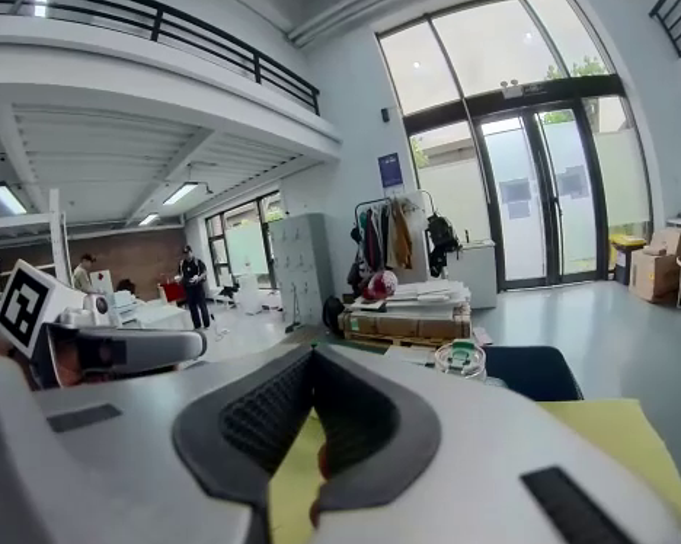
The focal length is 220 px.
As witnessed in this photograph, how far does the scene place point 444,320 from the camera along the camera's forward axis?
1.851m

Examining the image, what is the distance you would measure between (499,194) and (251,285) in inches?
184.72

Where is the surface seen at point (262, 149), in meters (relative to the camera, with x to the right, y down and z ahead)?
(-1.150, -1.828, 2.827)

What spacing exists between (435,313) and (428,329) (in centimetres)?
16.3

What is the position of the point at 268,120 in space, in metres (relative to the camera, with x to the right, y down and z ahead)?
(-0.736, -1.584, 1.884)

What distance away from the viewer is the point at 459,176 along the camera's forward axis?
2730 mm

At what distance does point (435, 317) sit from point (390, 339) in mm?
469

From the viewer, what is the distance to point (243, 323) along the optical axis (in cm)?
401.5

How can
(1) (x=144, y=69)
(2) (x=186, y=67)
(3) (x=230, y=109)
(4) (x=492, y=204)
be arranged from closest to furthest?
(1) (x=144, y=69) → (2) (x=186, y=67) → (3) (x=230, y=109) → (4) (x=492, y=204)

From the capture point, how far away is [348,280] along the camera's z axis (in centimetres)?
307.6

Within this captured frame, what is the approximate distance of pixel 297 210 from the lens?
3.792 m

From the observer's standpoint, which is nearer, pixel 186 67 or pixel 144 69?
pixel 144 69

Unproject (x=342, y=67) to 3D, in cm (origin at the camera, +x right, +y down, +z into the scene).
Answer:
(12.0, -332.4, 270.4)

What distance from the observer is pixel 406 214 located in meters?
2.570

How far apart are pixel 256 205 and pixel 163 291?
3.745m

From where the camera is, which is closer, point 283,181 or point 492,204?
point 492,204

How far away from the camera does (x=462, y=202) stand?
279.5 centimetres

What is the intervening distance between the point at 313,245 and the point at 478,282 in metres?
2.302

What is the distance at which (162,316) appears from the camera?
7.958 feet

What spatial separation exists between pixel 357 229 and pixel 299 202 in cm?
135.4

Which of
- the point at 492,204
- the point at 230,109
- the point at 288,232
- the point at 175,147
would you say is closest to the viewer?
the point at 230,109

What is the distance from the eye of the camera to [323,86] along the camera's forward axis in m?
2.930
